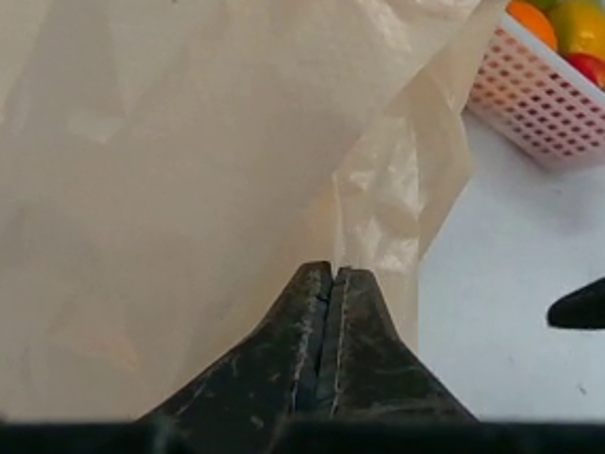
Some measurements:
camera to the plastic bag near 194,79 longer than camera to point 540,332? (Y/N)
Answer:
N.
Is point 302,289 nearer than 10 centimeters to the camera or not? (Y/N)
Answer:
N.
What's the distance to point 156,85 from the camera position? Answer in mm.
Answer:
Roughly 176 millimeters from the viewpoint.
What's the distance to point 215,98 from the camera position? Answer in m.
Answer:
The depth is 0.171 meters.
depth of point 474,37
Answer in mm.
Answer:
It's about 187 millimeters away.
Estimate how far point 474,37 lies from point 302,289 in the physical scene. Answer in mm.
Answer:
It comes to 86 millimeters.
